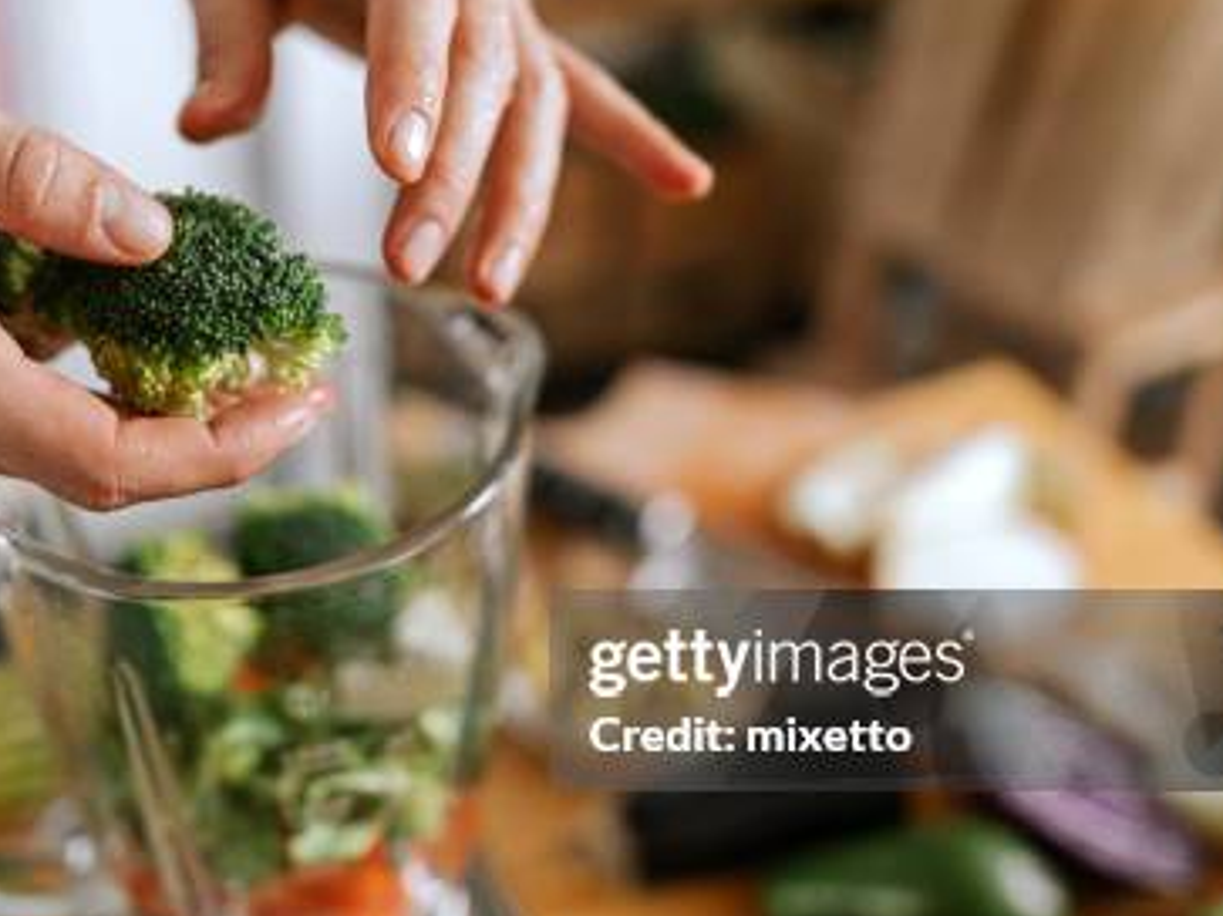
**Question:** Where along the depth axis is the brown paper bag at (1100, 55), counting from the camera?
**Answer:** 110.0 cm

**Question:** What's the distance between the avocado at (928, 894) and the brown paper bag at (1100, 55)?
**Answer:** 70.7 cm

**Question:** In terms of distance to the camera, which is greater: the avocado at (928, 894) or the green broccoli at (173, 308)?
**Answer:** the avocado

